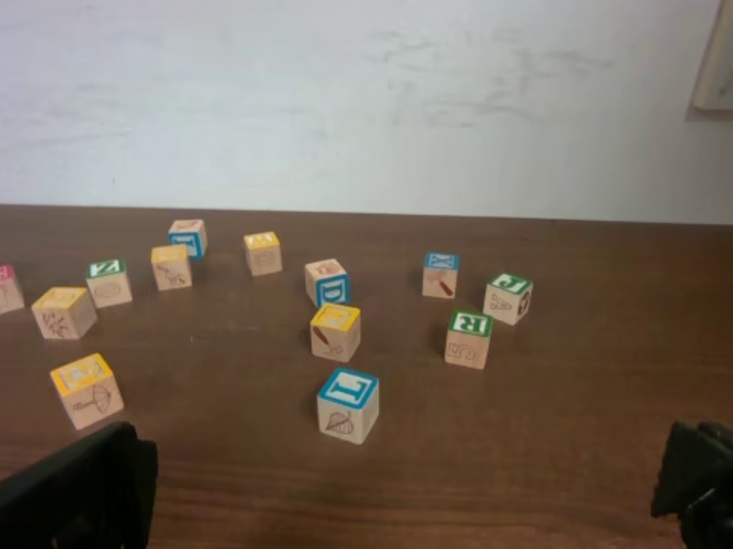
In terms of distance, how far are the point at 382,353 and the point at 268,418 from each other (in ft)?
0.34

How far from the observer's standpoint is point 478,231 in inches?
23.47

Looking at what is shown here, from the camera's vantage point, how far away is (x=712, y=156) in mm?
588

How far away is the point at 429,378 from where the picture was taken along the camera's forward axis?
364 mm

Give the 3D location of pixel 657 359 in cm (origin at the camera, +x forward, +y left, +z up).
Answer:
(38.3, -23.1, -6.7)

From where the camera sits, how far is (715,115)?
1.859 ft

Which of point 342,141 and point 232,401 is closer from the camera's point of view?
point 232,401

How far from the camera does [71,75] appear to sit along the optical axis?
0.58m

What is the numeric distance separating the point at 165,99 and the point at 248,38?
0.12 metres

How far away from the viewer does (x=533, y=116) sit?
576mm

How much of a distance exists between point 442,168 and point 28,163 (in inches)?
20.58

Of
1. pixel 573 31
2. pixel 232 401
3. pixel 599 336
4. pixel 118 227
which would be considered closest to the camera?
pixel 232 401

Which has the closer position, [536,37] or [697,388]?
[697,388]

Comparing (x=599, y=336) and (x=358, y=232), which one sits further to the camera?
(x=358, y=232)

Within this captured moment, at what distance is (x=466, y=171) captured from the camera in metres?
0.61

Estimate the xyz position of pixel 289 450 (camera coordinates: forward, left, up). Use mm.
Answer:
(307, 47, -109)

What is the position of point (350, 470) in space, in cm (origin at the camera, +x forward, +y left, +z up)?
(29.4, 0.9, -11.6)

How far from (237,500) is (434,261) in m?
0.27

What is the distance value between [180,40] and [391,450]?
49.8 centimetres

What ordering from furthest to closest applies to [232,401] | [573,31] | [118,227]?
[118,227] → [573,31] → [232,401]

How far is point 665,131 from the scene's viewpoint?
577mm

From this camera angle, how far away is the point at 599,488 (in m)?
0.28

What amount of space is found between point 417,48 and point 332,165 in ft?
0.55
